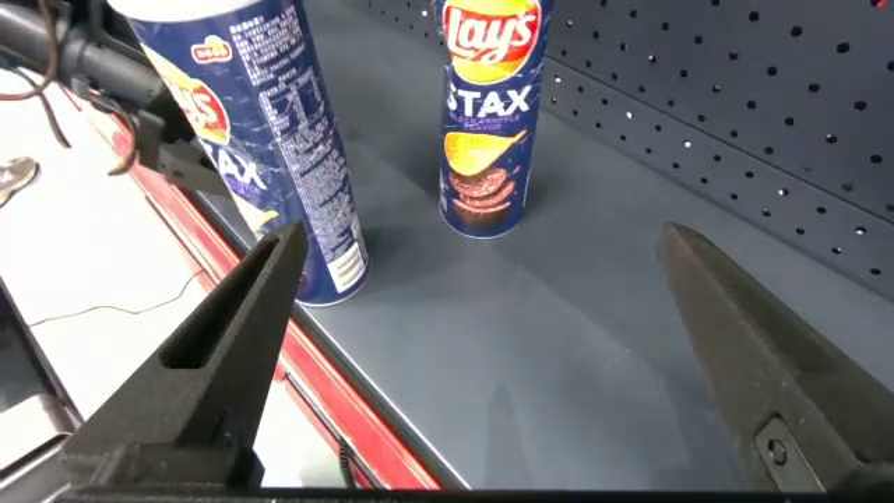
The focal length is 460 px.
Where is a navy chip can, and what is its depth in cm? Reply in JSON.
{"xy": [228, 48], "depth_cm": 14.9}
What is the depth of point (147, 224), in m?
1.45
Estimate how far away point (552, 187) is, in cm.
36.4
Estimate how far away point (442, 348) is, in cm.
28.4
